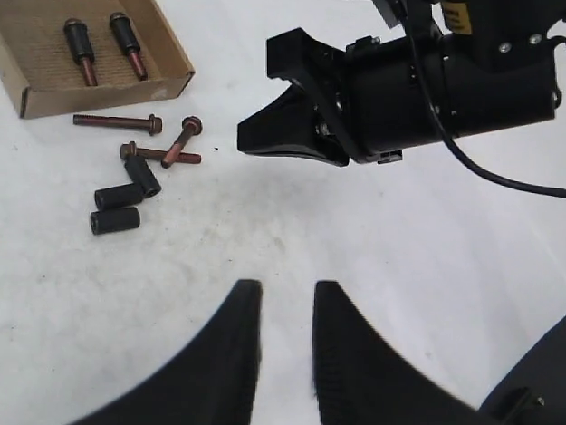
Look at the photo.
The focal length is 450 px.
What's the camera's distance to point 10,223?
It's roughly 324 mm from the lens.
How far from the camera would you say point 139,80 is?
About 433 mm.
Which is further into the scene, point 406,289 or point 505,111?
Point 406,289 sits farther back.
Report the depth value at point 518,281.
That's 626 mm.
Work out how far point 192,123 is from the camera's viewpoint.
434 mm from the camera.
